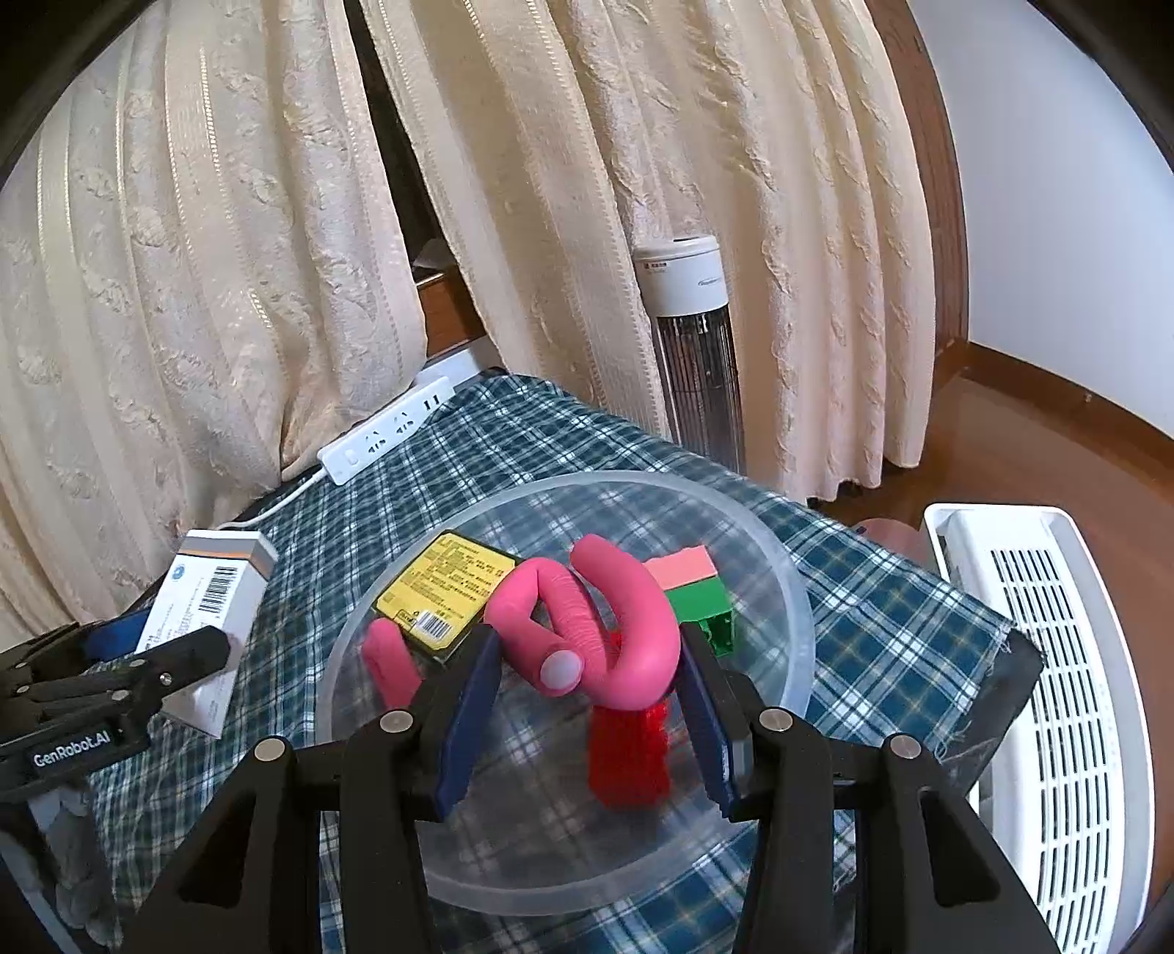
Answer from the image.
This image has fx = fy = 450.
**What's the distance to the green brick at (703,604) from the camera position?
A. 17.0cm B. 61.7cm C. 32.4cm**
A

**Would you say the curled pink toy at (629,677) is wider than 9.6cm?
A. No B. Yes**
A

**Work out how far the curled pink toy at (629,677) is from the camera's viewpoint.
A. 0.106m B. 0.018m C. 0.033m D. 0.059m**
A

